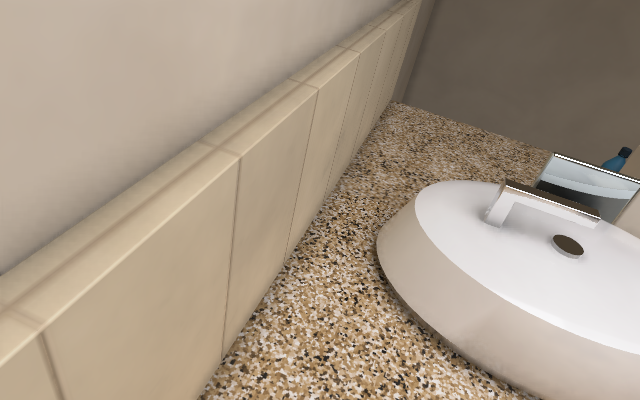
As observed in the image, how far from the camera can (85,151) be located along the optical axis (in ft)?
0.742

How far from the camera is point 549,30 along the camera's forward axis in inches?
75.32

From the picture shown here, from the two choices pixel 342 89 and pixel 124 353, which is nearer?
pixel 124 353

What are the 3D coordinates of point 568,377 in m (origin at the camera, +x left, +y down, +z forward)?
(-0.305, 0.218, 0.513)

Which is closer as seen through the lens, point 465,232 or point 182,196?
point 182,196

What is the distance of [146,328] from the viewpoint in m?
0.281

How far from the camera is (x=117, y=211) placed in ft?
0.828

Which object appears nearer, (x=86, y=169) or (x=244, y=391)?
(x=86, y=169)

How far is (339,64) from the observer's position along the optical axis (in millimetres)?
553

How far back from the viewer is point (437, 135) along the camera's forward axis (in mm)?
1143

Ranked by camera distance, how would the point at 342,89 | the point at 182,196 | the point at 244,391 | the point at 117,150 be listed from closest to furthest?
the point at 117,150 < the point at 182,196 < the point at 244,391 < the point at 342,89

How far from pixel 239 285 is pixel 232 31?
259mm

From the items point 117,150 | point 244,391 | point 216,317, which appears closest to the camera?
point 117,150

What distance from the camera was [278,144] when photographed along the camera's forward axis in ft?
1.330

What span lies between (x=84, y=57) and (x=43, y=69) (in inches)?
0.91

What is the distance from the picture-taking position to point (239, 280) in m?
0.447

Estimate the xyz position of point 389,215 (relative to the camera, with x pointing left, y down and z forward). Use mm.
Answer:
(-134, 30, 802)

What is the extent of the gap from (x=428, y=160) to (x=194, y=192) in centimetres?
81.8

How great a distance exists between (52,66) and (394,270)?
52.5 centimetres

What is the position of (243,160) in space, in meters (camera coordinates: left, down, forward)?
(0.062, -0.032, 0.336)

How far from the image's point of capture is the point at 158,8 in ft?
0.787

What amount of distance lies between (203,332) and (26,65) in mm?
285

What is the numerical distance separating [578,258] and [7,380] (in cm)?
66.1
